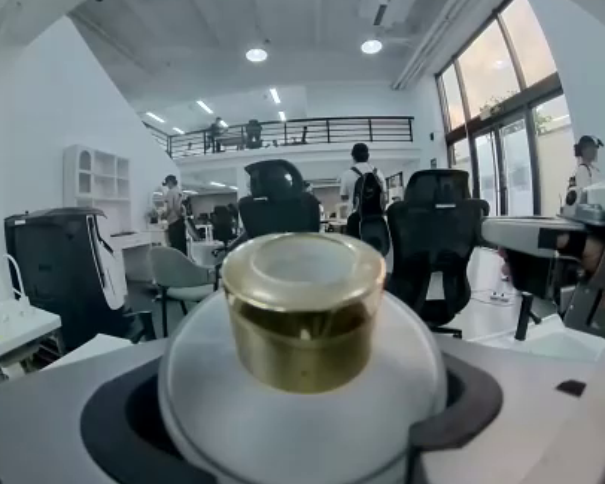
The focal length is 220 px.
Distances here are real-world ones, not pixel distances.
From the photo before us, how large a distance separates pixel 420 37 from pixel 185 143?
716.6cm

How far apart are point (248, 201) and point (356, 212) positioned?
56.01 inches

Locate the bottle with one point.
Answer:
[297, 392]

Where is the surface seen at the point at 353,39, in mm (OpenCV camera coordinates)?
(1349, -5198, 4430)

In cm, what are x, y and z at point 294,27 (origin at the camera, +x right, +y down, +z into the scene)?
(-19.2, -521.5, 411.3)

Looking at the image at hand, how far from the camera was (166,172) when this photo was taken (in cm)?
397.9

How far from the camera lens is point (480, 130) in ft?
11.90

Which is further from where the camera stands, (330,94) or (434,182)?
(330,94)

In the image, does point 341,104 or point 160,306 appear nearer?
point 160,306

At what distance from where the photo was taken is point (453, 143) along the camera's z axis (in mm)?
4768

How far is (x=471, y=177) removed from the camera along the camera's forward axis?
421.2 centimetres

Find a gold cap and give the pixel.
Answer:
(301, 309)

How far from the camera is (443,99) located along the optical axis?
467.5 centimetres

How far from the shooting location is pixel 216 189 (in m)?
6.73

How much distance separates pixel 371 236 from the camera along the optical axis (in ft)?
7.30

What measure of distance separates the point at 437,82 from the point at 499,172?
10.520ft

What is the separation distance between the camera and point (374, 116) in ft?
19.03

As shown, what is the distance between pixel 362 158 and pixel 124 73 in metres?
7.48

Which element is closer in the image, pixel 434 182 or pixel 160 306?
pixel 434 182
